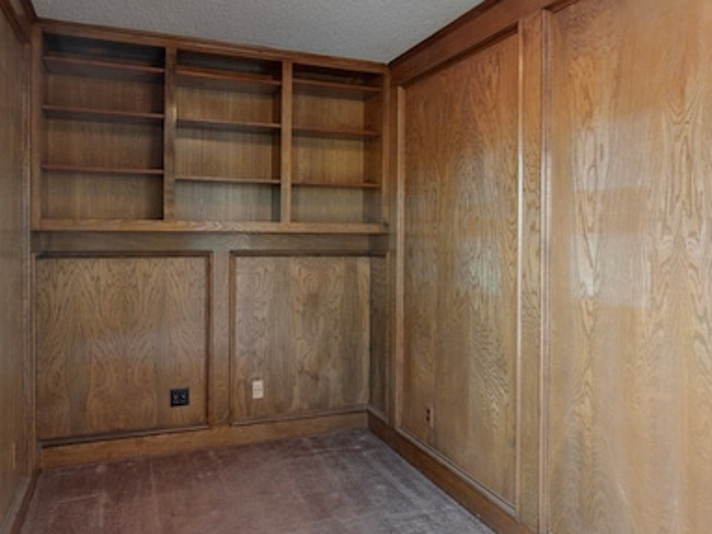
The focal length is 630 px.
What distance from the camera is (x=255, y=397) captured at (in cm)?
403

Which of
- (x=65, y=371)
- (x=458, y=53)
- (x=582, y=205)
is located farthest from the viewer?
(x=65, y=371)

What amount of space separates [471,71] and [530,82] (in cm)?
56

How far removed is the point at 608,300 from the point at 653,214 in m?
0.35

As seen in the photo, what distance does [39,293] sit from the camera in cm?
363

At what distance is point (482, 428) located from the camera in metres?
2.89

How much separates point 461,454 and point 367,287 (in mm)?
1437

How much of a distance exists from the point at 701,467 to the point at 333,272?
8.91 feet

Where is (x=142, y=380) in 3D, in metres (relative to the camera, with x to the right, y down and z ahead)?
(-1.19, 0.63, 3.83)

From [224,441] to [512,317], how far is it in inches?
83.1

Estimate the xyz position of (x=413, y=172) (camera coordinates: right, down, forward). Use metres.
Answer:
(0.34, -0.55, 3.59)

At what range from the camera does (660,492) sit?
6.17ft

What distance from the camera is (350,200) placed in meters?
4.19

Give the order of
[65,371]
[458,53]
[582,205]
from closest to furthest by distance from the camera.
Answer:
1. [582,205]
2. [458,53]
3. [65,371]

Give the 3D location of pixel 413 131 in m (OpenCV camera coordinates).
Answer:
(0.34, -0.78, 3.58)

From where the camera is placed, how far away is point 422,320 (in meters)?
3.51

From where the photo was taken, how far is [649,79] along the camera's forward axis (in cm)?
186

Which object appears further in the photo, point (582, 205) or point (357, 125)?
point (357, 125)

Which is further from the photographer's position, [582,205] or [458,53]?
[458,53]

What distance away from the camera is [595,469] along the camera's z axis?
2.15 metres

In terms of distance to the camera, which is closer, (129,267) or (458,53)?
(458,53)

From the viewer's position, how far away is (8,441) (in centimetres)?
287

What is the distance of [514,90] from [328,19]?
3.45ft
